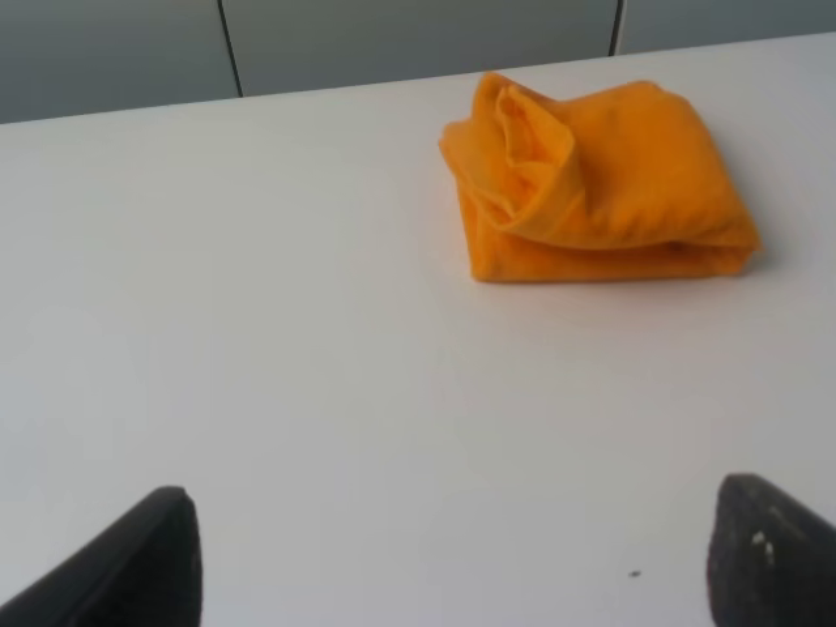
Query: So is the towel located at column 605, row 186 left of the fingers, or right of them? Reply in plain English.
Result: Right for the towel located at column 605, row 186.
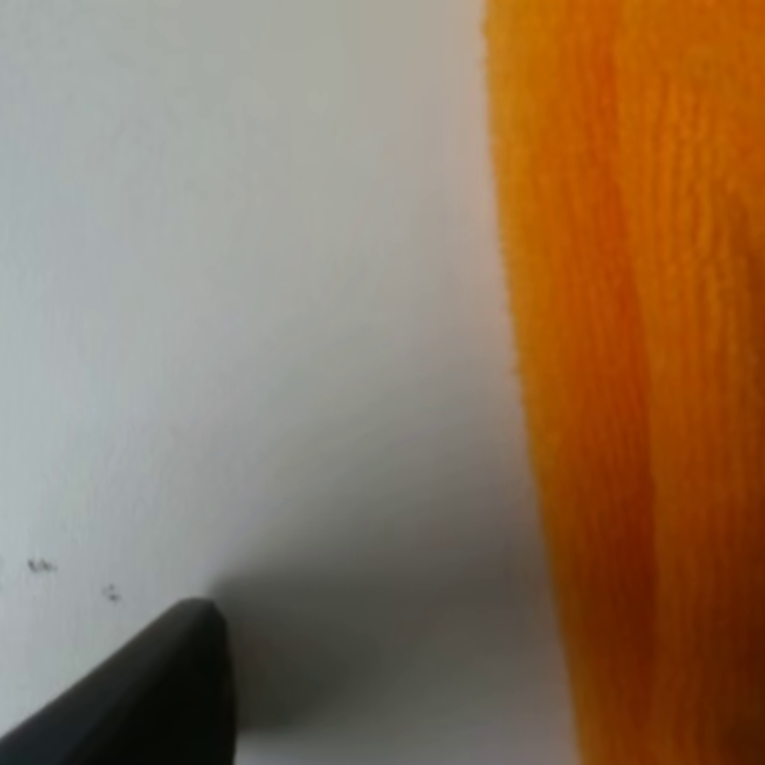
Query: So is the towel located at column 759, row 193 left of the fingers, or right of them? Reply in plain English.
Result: Right for the towel located at column 759, row 193.
